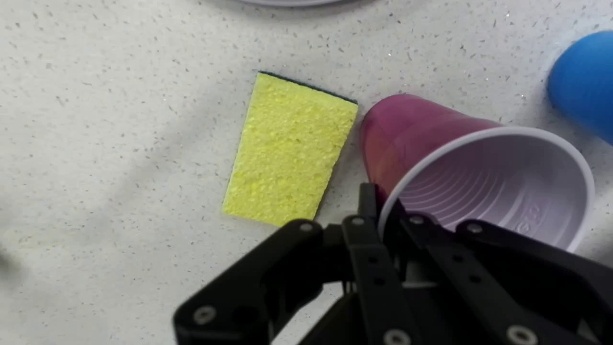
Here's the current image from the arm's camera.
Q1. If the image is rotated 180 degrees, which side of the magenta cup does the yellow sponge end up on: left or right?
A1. Right.

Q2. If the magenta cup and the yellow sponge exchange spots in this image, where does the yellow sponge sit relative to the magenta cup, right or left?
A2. Right.

